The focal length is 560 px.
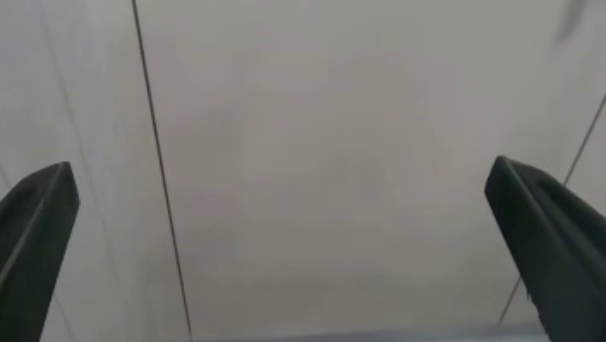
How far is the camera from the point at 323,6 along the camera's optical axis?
1.493 ft

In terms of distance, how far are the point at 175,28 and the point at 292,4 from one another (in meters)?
0.098

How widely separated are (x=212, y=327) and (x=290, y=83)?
377mm

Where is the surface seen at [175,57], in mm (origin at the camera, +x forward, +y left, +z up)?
(475, 110, 97)

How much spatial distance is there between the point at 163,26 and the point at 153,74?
1.82 inches

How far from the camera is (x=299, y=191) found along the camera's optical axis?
1.920 feet

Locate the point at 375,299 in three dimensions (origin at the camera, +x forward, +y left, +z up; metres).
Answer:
(0.717, -0.091, -0.165)

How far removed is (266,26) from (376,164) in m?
0.187

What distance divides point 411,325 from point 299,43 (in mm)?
458

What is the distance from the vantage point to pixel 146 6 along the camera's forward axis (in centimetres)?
44.3

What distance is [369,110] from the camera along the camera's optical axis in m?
0.528

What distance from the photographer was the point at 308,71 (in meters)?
0.494

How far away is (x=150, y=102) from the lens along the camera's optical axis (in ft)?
1.640

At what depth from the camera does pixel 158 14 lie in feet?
1.476

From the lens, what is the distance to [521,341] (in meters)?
0.815

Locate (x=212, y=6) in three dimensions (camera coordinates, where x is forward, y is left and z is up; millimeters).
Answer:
(451, 74, 133)

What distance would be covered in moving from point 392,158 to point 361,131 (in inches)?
1.97

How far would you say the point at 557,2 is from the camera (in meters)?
0.473
